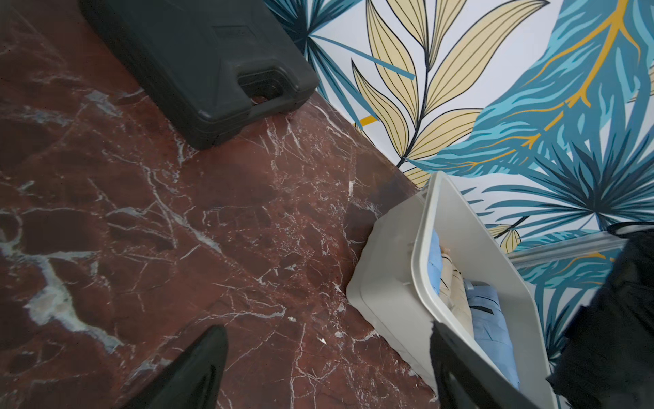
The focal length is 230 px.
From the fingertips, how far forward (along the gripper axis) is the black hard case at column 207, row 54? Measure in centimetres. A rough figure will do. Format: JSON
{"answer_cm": 24}
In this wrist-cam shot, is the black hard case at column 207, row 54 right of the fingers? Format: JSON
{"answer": false}
